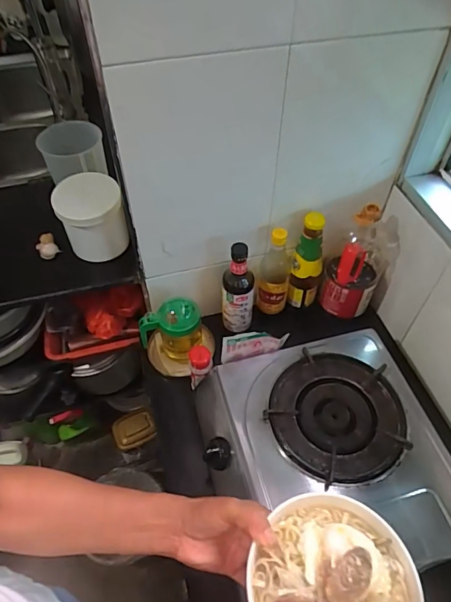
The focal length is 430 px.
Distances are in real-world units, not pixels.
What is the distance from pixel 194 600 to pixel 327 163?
1214mm

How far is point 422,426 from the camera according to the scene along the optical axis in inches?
30.45

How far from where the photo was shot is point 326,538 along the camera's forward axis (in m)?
0.405

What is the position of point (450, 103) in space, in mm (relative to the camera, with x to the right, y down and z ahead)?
(376, -330, 720)

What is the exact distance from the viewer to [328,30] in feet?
1.918

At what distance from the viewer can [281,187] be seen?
0.836 m

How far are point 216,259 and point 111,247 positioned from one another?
0.215 m

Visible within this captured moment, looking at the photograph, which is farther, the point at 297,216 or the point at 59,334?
the point at 59,334

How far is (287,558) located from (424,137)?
2.339 ft

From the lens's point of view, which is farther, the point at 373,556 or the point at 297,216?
the point at 297,216

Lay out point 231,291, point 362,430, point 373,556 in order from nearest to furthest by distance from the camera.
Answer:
point 373,556
point 362,430
point 231,291

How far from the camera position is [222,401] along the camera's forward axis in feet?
2.620

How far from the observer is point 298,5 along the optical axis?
0.517 metres

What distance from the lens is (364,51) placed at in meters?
0.637

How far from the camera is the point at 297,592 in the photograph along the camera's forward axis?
14.84 inches

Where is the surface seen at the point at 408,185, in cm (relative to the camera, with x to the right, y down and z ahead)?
(35.2, -22.3, 83.0)

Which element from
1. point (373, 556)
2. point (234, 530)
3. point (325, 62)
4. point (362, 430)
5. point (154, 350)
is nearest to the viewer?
point (373, 556)

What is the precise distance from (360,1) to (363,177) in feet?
1.069

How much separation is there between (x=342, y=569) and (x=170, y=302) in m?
0.591

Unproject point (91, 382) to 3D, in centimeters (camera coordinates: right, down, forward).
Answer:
(-39.8, 24.3, 128.3)

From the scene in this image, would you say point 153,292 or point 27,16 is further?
point 27,16

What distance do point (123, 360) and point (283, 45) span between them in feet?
2.969

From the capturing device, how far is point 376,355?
832 millimetres
